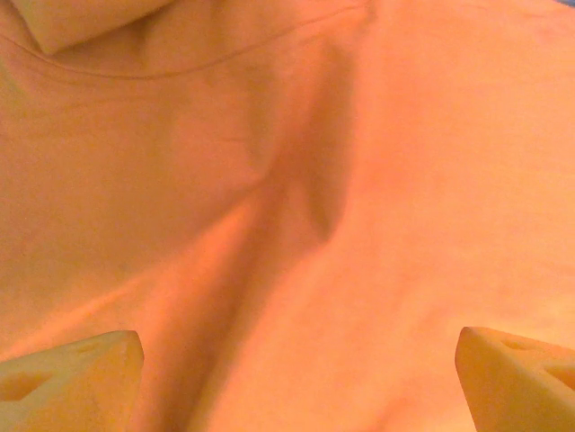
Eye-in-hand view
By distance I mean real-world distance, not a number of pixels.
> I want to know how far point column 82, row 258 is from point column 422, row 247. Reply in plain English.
They're about 14.1 centimeters apart.
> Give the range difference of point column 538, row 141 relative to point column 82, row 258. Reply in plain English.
Around 3.6 centimeters, I think.
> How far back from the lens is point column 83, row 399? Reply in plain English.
Depth: 7.0 centimeters.
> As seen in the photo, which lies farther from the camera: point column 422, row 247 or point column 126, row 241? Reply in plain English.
I think point column 422, row 247.
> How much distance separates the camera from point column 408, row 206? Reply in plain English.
Somewhere near 15.7 centimeters.
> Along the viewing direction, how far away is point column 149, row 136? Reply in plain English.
I'd estimate 13.8 centimeters.
